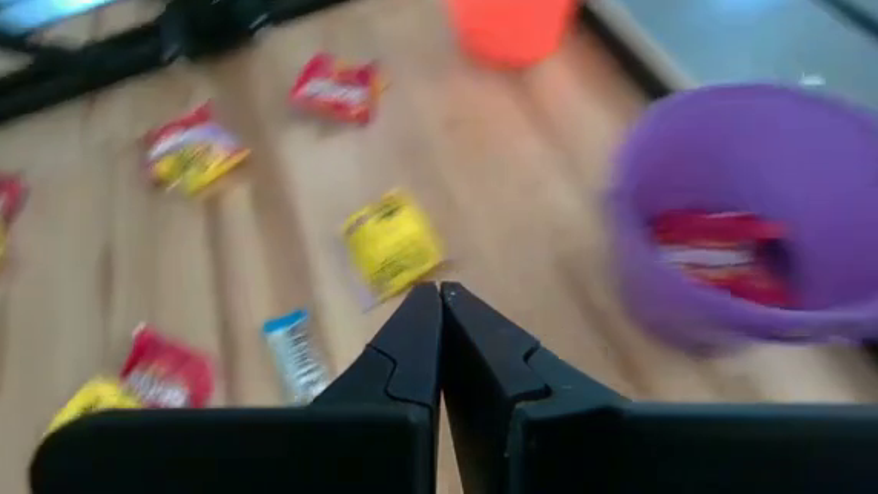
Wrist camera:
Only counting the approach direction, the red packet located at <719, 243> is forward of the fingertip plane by 20 cm.
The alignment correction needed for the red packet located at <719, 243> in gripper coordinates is 20 cm to the right and 7 cm down.
